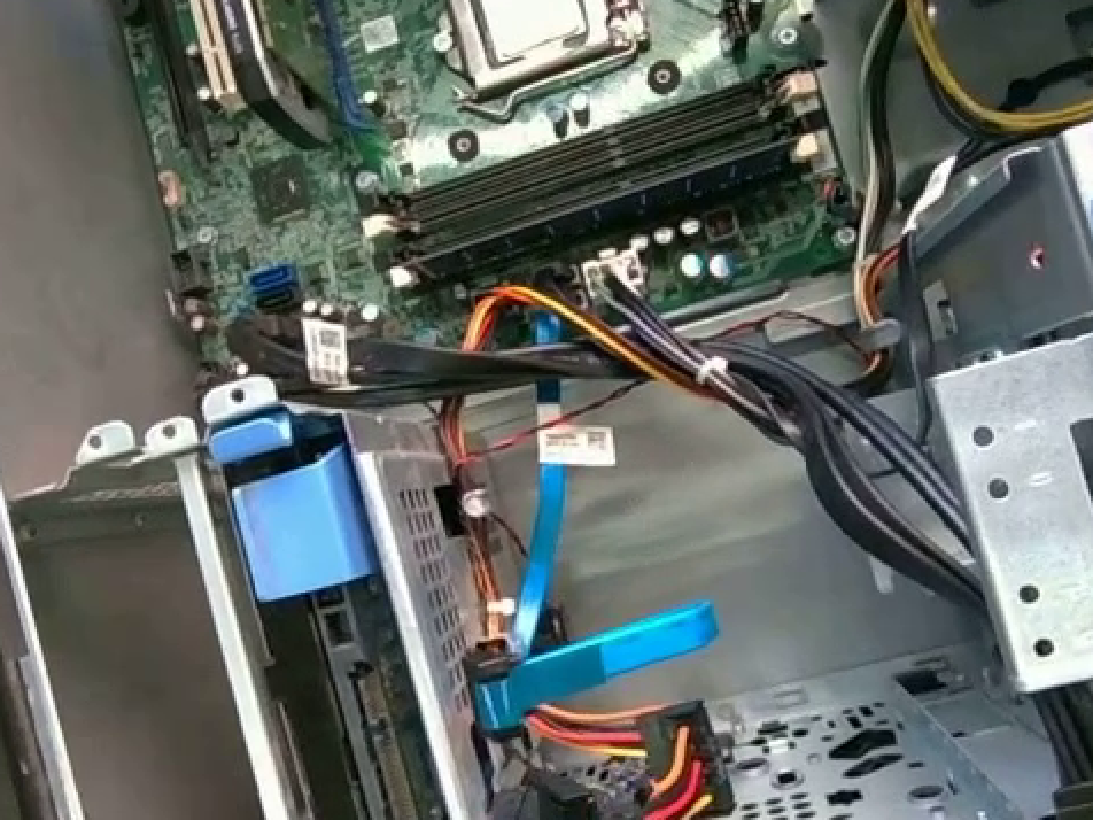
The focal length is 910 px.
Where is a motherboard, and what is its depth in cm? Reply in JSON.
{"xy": [407, 111], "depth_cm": 33.7}
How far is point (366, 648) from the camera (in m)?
0.200
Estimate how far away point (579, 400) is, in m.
0.293
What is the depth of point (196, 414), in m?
0.339
